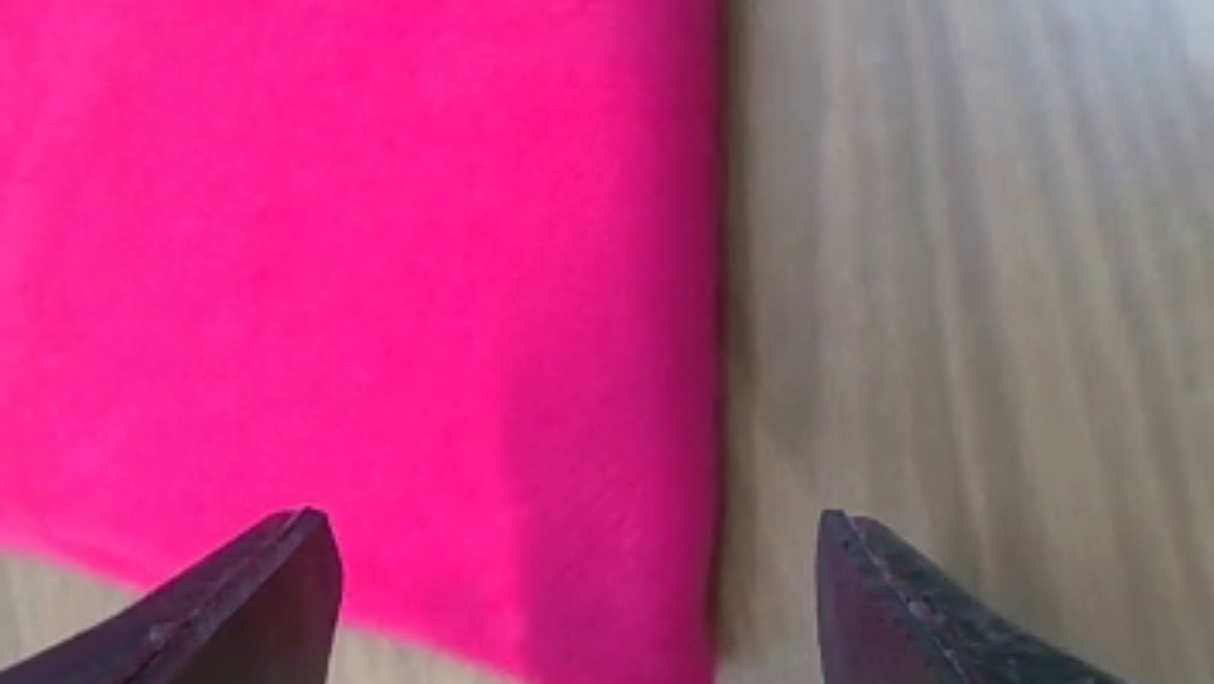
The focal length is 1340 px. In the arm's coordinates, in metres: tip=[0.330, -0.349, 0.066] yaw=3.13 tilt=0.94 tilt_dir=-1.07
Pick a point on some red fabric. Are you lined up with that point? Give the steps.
Red fabric: pixel (117, 5)
Going straight down, the gripper lands at: (741, 486)
Error right in the image ≈ -0.105 m
Error up in the image ≈ 0.073 m
Image right, in the arm's axes = (cos(yaw), sin(yaw)) = (cos(3.13), sin(3.13)) = (-1.000, 0.012)
Image up, in the arm's axes = (-sin(yaw), cos(yaw)) = (-0.012, -1.000)
Move = error right × image right + error up × image up = -0.105 × (-1.000, 0.012) + 0.073 × (-0.012, -1.000) = (0.104, -0.074) m
Target = tip + move = (0.330, -0.349) + (0.104, -0.074) = (0.434, -0.423) m
Length of the move = √(0.104² + (-0.074)²) = 0.128 m
Lined up (within 0.02 m)? 0.128 ≥ 0.02, so no
